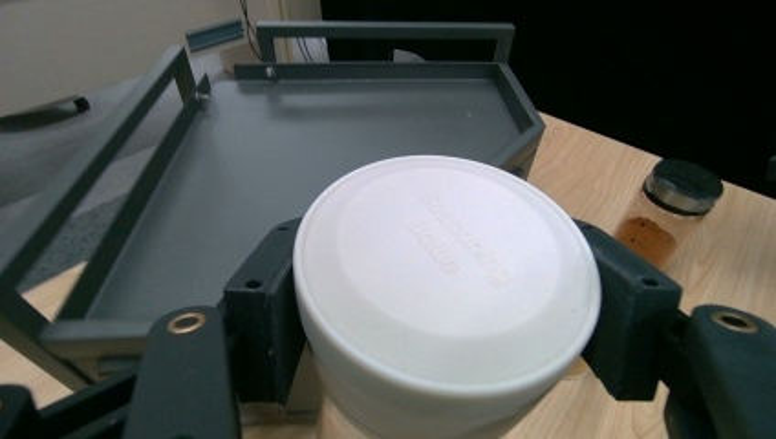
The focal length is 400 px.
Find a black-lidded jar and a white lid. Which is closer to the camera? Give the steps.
Black-lidded jar: pixel (679, 192), depth ≈ 32.8 cm
White lid: pixel (445, 271), depth ≈ 6.2 cm
Depths: 6.2 < 32.8
Closer to the camera: white lid
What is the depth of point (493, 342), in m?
0.054
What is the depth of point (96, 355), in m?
0.189
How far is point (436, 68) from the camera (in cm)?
42.0
